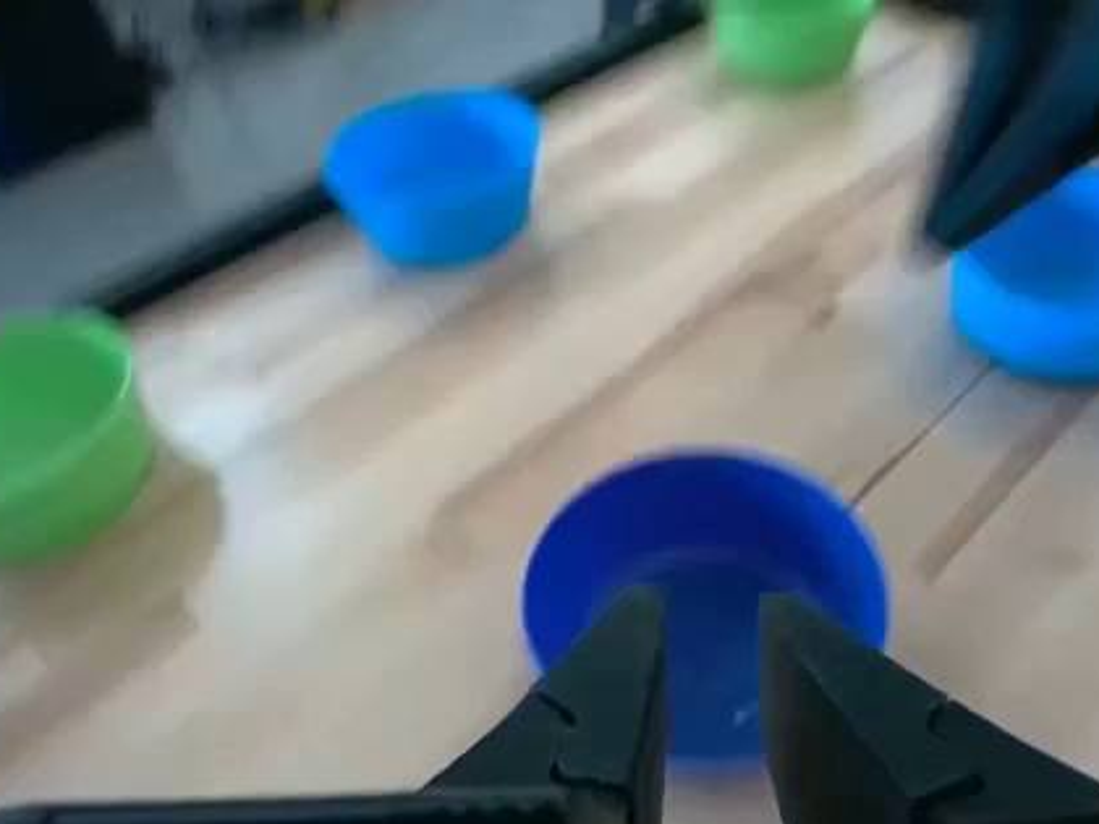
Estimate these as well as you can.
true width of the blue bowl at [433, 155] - 0.114 m
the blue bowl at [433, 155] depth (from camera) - 0.522 m
